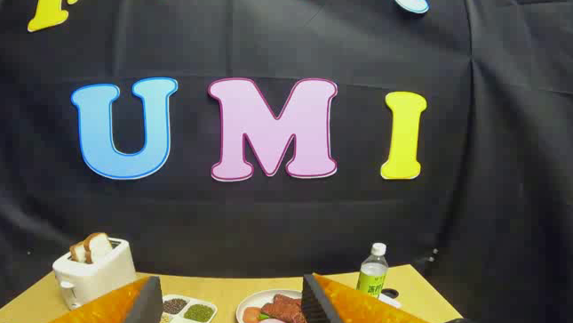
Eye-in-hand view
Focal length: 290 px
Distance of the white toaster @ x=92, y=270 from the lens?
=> 0.488 m
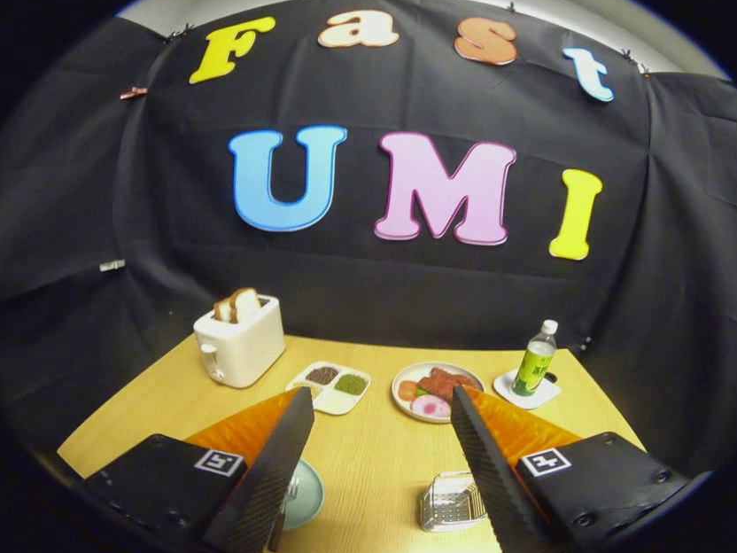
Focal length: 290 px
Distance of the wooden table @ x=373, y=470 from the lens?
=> 0.367 m
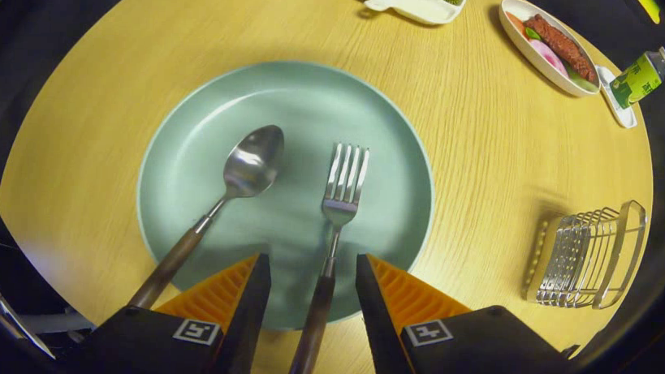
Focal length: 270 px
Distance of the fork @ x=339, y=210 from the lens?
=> 0.179 m
